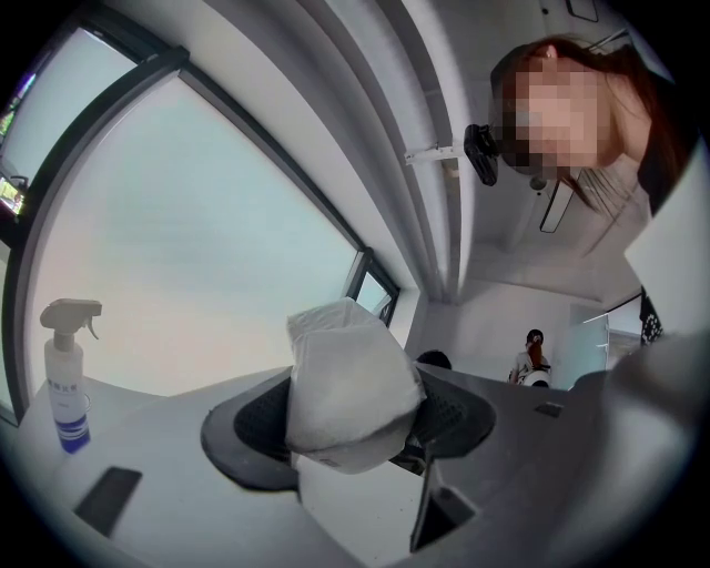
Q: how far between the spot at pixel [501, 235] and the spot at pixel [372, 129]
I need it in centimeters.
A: 273
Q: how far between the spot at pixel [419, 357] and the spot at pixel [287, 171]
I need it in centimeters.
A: 154
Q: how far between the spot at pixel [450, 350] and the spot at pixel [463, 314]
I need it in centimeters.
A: 57
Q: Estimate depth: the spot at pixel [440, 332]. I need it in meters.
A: 2.31
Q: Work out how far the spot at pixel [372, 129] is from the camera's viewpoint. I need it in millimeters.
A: 638
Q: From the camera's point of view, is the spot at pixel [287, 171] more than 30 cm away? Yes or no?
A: yes
